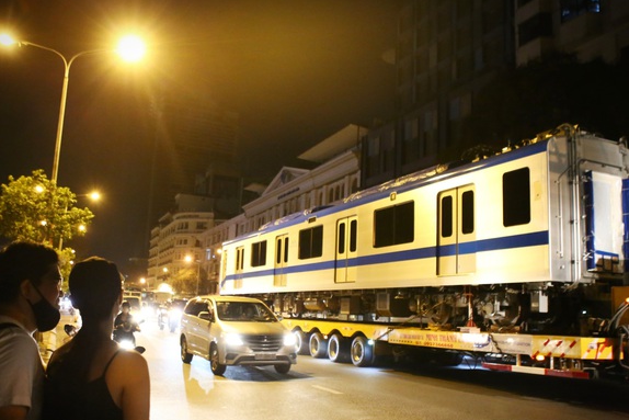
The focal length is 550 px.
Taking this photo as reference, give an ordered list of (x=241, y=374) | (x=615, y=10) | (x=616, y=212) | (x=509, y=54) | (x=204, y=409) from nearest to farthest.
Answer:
(x=204, y=409), (x=616, y=212), (x=241, y=374), (x=615, y=10), (x=509, y=54)

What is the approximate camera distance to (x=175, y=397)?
9.23 m

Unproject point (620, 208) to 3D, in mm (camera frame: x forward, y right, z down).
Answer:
(10170, 5611, -15)

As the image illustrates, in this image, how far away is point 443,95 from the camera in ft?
144

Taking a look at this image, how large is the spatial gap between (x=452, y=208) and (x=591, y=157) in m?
2.85

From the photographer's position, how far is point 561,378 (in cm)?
1354

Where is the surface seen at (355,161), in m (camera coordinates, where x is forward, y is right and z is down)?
(46.47, 3.44, -4.01)

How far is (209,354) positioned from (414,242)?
5.29 m

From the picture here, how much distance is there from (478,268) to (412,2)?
53576 mm

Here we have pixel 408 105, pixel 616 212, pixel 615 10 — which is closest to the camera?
pixel 616 212

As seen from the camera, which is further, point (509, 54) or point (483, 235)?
point (509, 54)

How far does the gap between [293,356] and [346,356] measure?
3.83 meters

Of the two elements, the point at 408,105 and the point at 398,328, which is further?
the point at 408,105

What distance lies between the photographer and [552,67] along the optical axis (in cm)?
2385

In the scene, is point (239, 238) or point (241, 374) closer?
point (241, 374)

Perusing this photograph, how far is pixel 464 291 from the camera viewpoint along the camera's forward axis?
11.5m

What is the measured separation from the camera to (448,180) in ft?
39.0

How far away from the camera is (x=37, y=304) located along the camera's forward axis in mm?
2379

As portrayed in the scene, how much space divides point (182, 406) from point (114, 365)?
6905 mm

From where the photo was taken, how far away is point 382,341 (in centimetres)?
1354

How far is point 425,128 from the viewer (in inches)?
1774

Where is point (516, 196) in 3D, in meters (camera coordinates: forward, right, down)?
(10.14, 3.69, -0.24)

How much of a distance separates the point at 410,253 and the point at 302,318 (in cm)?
643
